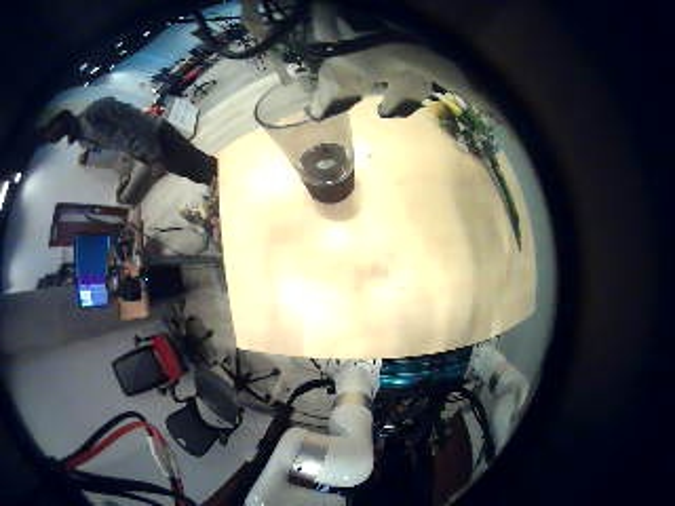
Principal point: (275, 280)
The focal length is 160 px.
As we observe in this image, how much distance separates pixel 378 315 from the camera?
1.061 ft

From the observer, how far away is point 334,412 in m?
0.256

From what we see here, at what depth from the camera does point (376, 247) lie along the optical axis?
0.315 metres

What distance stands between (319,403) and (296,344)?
115.2 centimetres

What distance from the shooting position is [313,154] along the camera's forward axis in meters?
0.180

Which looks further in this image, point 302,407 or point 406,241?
point 302,407

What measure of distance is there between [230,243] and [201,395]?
1341 millimetres

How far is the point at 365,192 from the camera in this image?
0.311 meters

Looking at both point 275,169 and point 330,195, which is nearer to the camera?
point 330,195

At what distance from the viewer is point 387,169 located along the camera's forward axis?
277mm

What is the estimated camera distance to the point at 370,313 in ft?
1.090

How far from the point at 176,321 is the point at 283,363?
160.2cm

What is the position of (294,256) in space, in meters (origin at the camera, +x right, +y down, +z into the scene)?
(0.049, -0.064, 0.406)

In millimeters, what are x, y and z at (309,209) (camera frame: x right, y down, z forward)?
(86, -181, 377)

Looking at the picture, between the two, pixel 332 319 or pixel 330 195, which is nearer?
pixel 330 195

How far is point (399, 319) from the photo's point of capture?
0.986ft

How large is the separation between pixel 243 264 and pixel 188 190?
6.139ft
